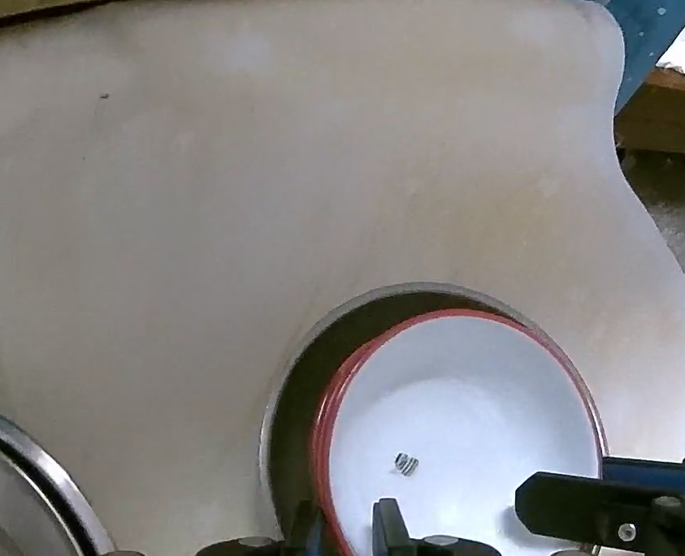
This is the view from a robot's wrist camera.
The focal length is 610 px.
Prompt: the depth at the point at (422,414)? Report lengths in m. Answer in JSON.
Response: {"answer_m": 0.179}

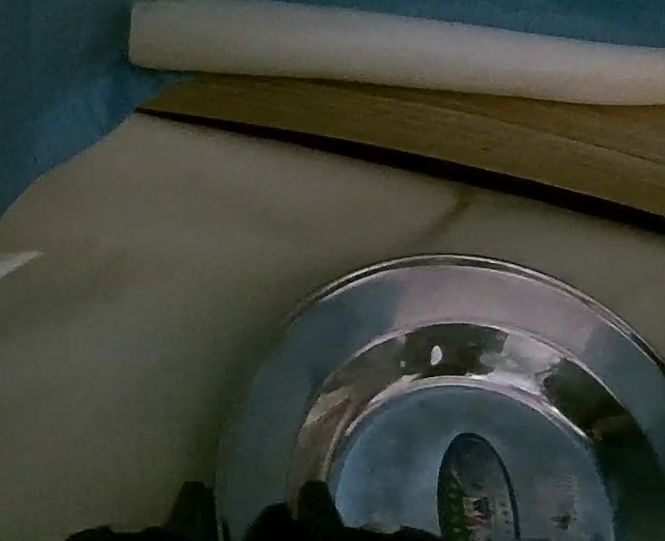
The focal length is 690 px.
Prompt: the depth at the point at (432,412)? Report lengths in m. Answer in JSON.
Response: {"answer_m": 0.199}

